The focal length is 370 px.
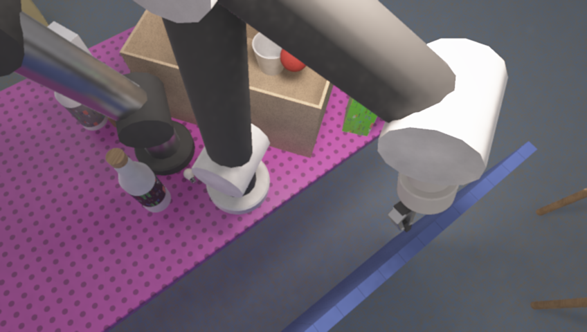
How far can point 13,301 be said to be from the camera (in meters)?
0.719

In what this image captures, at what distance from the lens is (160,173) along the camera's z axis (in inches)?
32.22

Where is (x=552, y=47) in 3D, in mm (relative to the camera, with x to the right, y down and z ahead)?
(1322, -607, 1868)

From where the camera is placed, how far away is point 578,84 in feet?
5.844

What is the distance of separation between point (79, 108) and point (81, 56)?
299 mm

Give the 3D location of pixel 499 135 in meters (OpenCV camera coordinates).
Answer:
(0.930, -0.136, 1.649)

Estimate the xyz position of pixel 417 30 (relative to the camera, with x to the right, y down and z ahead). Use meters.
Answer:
(0.634, -0.698, 1.875)

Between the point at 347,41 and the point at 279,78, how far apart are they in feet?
2.204

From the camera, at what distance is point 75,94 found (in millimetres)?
552

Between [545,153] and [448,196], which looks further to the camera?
[545,153]

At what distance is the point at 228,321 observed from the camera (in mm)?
1300

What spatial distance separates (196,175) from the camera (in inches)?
26.97

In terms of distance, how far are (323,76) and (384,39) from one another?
2.41 inches

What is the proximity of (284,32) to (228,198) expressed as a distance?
21.23 inches

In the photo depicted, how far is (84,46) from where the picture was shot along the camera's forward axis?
77.9 cm

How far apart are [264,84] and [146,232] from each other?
457 mm

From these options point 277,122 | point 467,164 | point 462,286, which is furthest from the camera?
point 462,286

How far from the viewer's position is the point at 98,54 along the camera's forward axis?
0.961 meters

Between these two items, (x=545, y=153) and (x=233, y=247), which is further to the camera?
(x=545, y=153)

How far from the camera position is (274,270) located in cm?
137.6

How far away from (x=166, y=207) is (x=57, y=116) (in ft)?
1.205

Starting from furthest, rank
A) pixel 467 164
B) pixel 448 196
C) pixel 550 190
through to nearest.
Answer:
pixel 550 190 → pixel 448 196 → pixel 467 164
